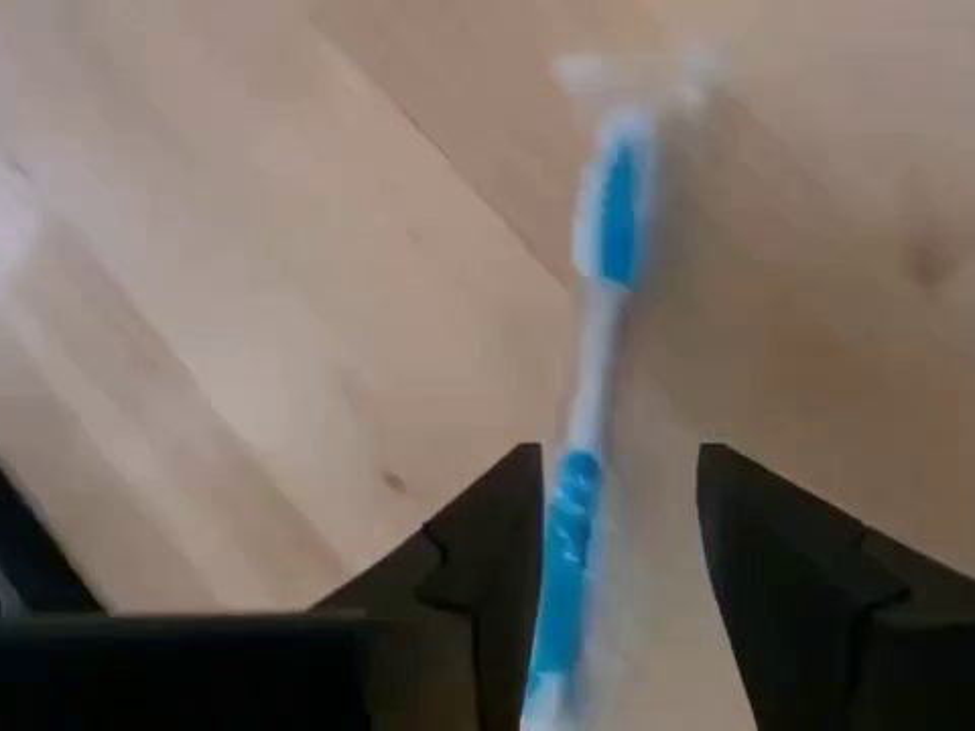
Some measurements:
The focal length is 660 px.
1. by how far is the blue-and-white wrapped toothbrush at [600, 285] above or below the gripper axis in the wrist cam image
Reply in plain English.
Target offset 0.024 m up.
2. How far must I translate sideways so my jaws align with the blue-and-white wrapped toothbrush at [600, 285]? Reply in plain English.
My estimate is 0.004 m left.
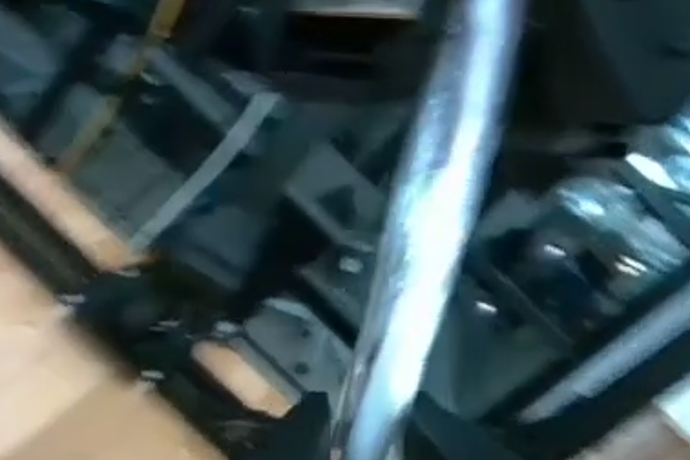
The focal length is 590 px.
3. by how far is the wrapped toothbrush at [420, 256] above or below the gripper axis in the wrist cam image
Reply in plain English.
Target offset 0.031 m up.
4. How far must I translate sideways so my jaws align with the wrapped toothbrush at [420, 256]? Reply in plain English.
My estimate is 0.009 m right.
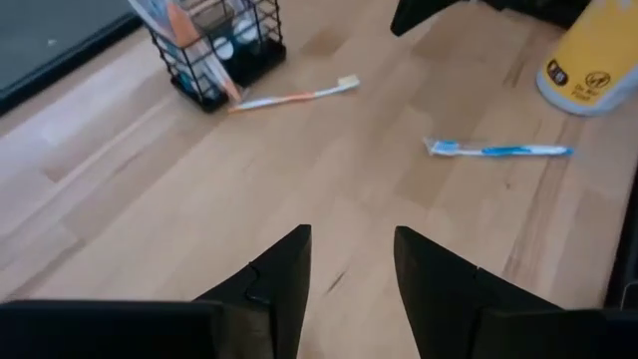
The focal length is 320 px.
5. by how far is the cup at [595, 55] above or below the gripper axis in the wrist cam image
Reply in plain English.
Target offset 0.068 m up.
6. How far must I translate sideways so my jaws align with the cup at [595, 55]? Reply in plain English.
My estimate is 0.314 m right.
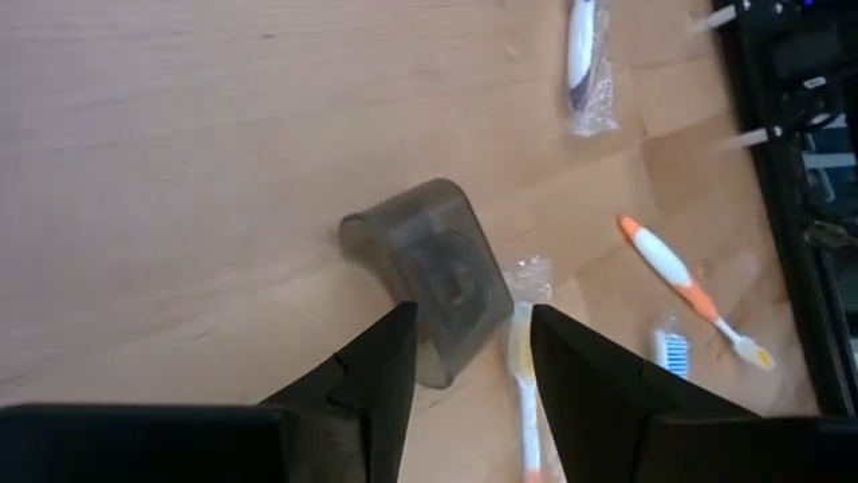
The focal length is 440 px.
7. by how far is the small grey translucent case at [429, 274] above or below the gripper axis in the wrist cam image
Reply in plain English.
Target offset 0.007 m up.
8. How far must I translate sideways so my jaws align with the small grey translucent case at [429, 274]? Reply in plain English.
My estimate is 0.011 m left.
